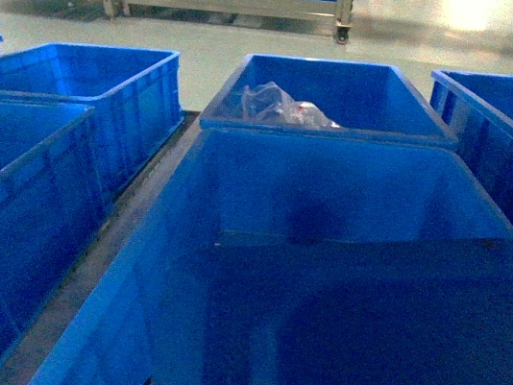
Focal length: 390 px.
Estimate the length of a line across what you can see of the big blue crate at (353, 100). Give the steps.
True size: about 34.5 cm
Endpoints: (221, 89), (429, 107)
Size in pixels = sqrt((429 - 221)^2 + (107 - 89)^2) = 209 px
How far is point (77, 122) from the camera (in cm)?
49.5
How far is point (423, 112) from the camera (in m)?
0.630
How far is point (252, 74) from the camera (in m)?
0.862
